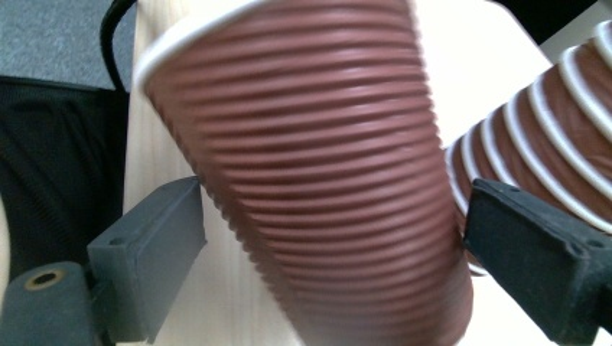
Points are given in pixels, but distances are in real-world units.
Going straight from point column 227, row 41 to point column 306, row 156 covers 3.3 centimeters.
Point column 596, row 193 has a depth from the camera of 12.9 centimeters.
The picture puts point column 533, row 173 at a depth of 14.1 centimeters.
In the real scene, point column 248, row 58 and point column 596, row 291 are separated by 8.7 centimeters, point to point.
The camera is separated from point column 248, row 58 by 7.3 centimeters.
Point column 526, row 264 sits 7.3 centimeters from the camera.
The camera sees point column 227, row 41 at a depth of 7.3 centimeters.
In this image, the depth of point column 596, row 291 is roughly 6.1 centimeters.
